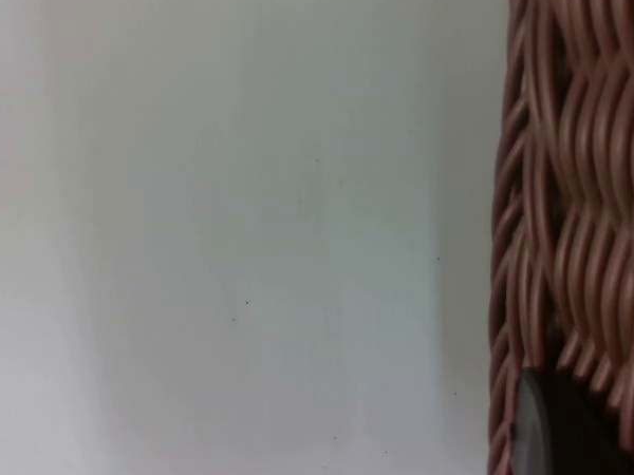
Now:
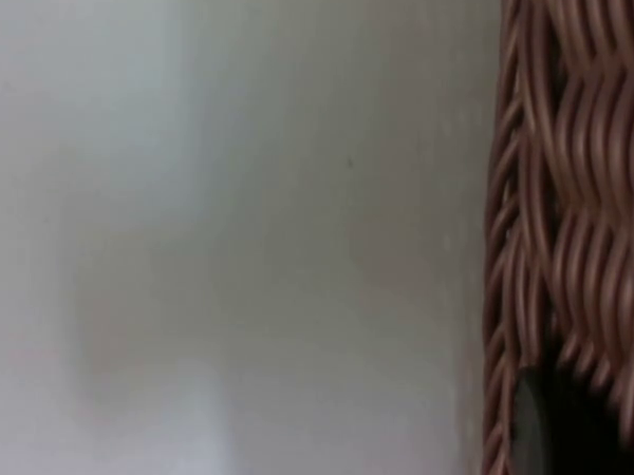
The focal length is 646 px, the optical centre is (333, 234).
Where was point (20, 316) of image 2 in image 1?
out of view
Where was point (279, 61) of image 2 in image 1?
out of view
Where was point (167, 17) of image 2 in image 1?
out of view
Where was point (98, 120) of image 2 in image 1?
out of view
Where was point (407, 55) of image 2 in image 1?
out of view
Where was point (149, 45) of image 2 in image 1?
out of view
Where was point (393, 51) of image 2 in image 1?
out of view
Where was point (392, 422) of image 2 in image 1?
[497, 111]
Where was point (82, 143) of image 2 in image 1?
out of view
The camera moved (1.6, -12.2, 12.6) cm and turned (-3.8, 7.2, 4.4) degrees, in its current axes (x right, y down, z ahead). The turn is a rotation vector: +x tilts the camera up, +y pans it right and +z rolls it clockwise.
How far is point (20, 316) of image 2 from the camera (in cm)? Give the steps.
Same point in image 1: out of view, so can't triangulate
Depth ≈ 11.5 cm
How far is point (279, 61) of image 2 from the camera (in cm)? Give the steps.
Same point in image 1: out of view, so can't triangulate
Depth ≈ 13.6 cm
